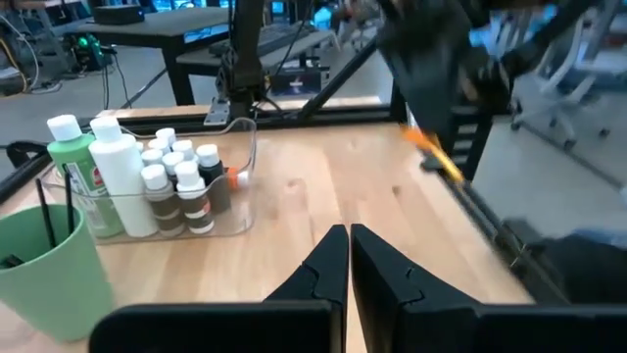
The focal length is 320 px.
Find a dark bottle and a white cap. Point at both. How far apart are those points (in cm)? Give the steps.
Dark bottle: at (210, 168), depth ≈ 43.4 cm
White cap: at (64, 126), depth ≈ 36.2 cm
Gap in the image plane ≈ 15.2 cm
Depth gap = 43.4 − 36.2 = 7.2 cm
Total distance = √(gap in the image plane² + depth gap²) = √(15.2² + 7.2²) = 16.8 cm
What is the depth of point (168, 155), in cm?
42.3
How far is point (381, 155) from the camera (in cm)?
62.0
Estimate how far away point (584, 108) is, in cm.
289.2
